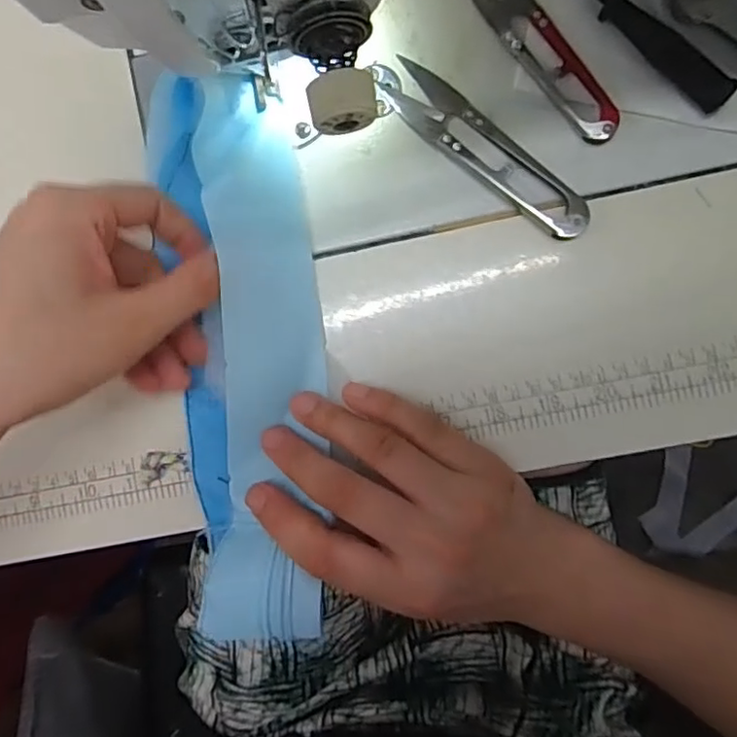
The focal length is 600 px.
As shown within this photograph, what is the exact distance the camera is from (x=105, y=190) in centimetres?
23.2

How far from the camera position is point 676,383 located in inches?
11.31

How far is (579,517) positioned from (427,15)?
1.132ft

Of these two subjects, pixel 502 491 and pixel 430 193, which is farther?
pixel 430 193

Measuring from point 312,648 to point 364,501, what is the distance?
219 mm

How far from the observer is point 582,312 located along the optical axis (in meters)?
0.290

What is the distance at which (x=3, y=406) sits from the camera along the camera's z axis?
200 millimetres

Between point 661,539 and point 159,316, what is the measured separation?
3.195 ft

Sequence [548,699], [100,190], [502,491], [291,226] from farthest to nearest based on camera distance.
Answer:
[548,699]
[291,226]
[502,491]
[100,190]

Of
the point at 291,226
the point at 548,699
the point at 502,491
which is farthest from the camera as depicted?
the point at 548,699

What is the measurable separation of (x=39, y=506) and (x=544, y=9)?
347mm

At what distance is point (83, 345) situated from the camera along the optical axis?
0.706 ft

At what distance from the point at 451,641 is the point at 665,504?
0.675m

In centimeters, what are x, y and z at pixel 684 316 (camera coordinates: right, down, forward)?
(14.8, -2.5, 28.7)

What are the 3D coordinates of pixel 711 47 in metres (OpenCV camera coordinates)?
(0.154, -0.145, 0.272)

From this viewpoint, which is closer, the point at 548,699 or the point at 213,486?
the point at 213,486

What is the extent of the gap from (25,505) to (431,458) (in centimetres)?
20.9

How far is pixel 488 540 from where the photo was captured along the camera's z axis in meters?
0.251

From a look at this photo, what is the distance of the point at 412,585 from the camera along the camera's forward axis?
24.4 cm

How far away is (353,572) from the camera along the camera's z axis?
9.54 inches

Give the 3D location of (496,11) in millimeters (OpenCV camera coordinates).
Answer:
(61, -170, 283)

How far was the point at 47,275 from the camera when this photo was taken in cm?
20.8
